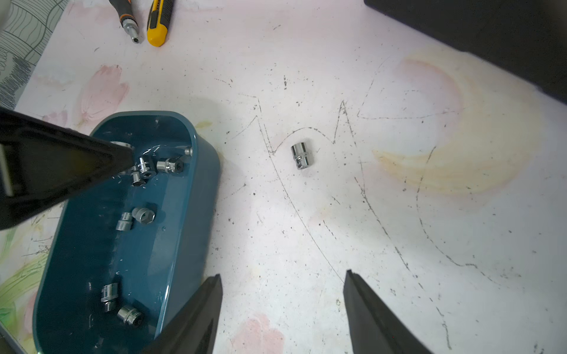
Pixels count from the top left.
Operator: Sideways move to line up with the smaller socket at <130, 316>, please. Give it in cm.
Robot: It comes to 17.7 cm left.
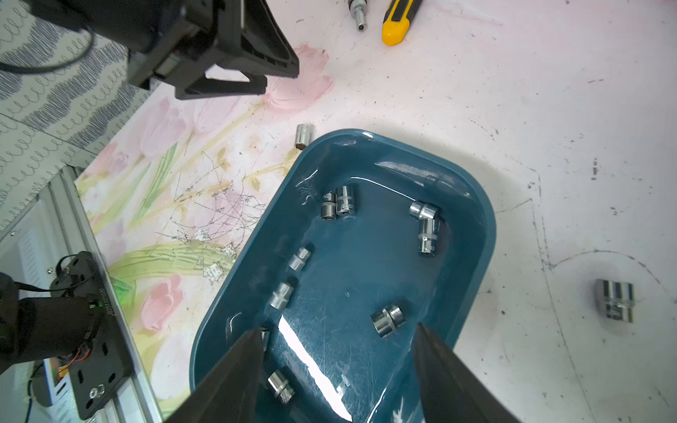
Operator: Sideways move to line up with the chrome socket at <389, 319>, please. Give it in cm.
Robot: It comes to 4.6 cm right.
